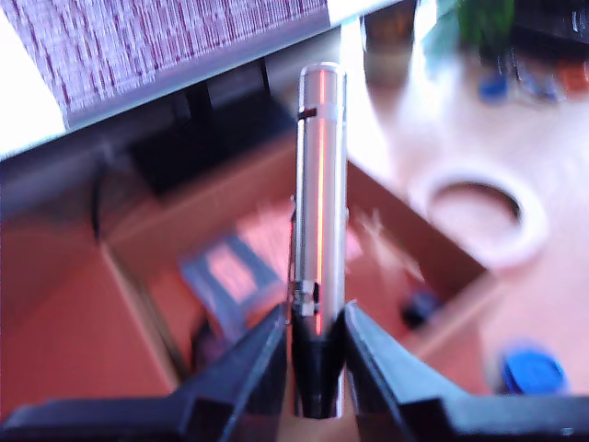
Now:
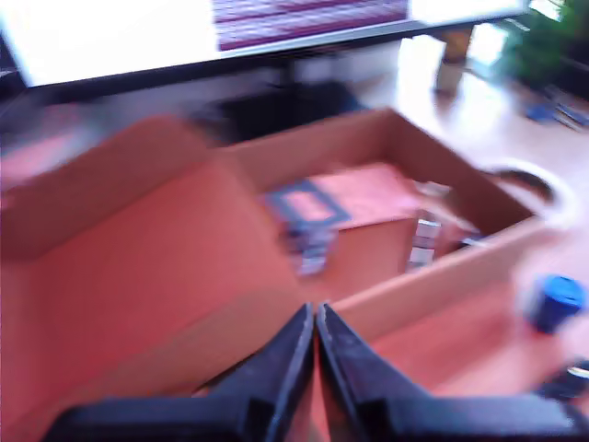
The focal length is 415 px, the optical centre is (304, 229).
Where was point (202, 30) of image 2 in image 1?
[45, 103]
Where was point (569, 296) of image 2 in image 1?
[540, 379]
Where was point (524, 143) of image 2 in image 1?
[478, 137]
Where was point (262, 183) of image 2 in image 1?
[174, 258]
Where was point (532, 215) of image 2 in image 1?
[486, 270]
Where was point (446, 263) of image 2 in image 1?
hidden
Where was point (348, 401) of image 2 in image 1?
on the gripper
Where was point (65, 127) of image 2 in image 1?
out of view
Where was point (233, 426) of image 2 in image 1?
on the gripper
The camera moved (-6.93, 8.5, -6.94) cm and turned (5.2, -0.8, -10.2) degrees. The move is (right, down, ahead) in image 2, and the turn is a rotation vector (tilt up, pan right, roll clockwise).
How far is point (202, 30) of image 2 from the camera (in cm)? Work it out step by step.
In image 1: (45, 103)
Lens distortion: small
Without the rotation = (45, 103) rotated by (-5.2, 0.8, 10.2) degrees = (82, 102)
Parallax in x = 82 − 202 = -120 px
Pixels from centre = 82 − 304 = -222 px
Depth = (focal length × move right − pixels from centre × move ahead) ÷ parallax = (415 × (-6.93) − (-222) × (-6.94)) ÷ (-120) = (-2875.95 − 1540.68) ÷ (-120) = -4416.63 ÷ (-120) = 36.8 cm
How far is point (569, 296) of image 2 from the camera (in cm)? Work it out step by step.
In image 1: (540, 379)
Lens distortion: small
Without the rotation = (540, 379) rotated by (-5.2, 0.8, 10.2) degrees = (523, 467)
Parallax in y = 467 − 296 = 171 px
Pixels from centre = 467 − 229 = 238 px
Depth = (focal length × move down − pixels from centre × move ahead) ÷ parallax = (415 × 8.5 − 238 × (-6.94)) ÷ 171 = (3527.5 − (-1651.72)) ÷ 171 = 5179.22 ÷ 171 = 30.3 cm
